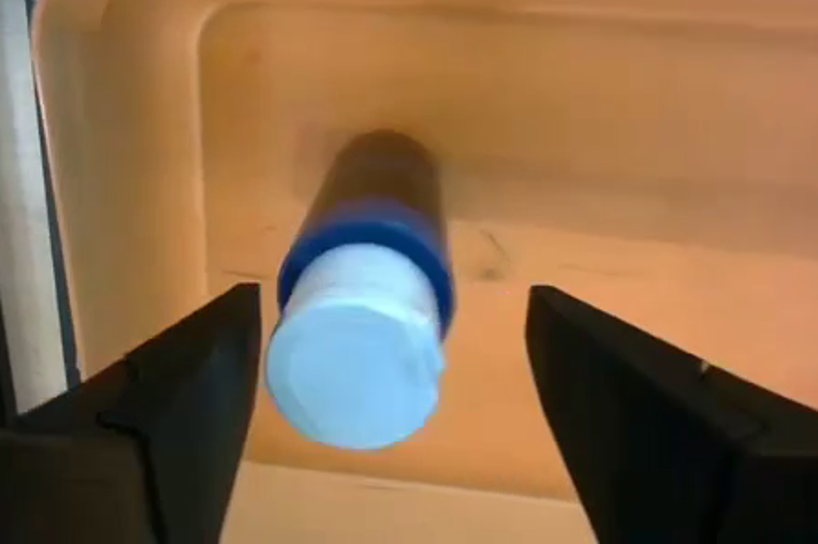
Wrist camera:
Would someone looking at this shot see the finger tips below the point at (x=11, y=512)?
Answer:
No.
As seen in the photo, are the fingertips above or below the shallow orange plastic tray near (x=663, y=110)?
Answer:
The fingertips appear below the shallow orange plastic tray near (x=663, y=110) in the photo.
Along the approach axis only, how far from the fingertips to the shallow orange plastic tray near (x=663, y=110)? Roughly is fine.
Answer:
Around 7 centimeters to go.
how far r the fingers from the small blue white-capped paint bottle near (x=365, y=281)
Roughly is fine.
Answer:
Close to 2 centimeters.
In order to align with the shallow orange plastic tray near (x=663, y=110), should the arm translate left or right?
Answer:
Right, that's it.
